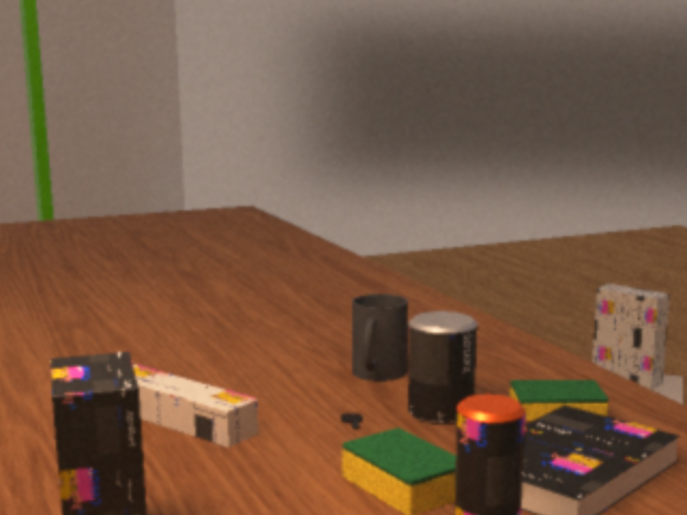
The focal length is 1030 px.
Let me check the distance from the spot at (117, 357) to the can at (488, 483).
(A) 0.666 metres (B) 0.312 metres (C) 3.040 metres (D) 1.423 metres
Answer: (B) 0.312 metres
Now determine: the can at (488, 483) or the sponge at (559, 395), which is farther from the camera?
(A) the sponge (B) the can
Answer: (A) the sponge
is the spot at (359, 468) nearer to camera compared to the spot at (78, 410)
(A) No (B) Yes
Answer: (A) No
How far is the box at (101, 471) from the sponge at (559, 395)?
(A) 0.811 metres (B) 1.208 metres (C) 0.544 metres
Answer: (C) 0.544 metres
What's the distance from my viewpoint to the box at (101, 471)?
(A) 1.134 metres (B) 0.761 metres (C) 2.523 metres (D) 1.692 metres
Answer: (B) 0.761 metres
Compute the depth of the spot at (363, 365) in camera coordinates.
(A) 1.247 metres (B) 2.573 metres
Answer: (A) 1.247 metres
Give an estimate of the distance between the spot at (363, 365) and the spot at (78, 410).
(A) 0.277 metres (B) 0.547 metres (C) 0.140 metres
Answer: (B) 0.547 metres
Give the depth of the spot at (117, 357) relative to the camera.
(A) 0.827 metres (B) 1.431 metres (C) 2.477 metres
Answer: (A) 0.827 metres
